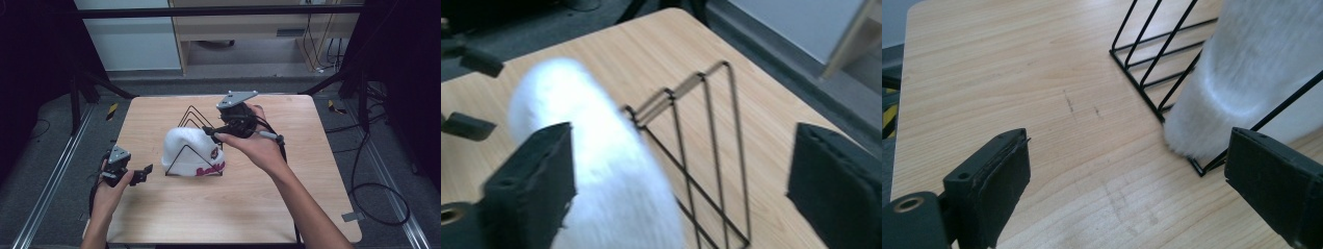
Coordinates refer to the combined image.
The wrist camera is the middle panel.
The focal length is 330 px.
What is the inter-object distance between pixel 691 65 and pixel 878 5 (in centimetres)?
106.0

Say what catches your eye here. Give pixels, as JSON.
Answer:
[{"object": "hat", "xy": [600, 190]}, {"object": "wires", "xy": [716, 168]}]

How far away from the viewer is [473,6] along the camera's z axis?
4.386 feet

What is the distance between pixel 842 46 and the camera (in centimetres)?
134.3

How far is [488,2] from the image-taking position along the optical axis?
1366 mm

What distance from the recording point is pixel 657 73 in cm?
50.1

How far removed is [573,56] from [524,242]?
1.544ft

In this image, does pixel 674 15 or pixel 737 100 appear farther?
pixel 674 15

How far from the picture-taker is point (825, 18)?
1339mm

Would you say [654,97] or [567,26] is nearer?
[654,97]

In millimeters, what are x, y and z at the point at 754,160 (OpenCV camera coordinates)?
(116, 45, 415)

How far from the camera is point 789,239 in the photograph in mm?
353

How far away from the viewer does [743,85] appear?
50.3 cm

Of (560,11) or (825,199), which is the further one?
(560,11)

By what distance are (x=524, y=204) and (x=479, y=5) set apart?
61.70 inches

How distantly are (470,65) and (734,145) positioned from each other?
1.065 feet

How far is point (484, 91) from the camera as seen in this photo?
0.444 m

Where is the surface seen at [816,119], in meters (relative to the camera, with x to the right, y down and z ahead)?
(0.221, -0.007, 0.472)
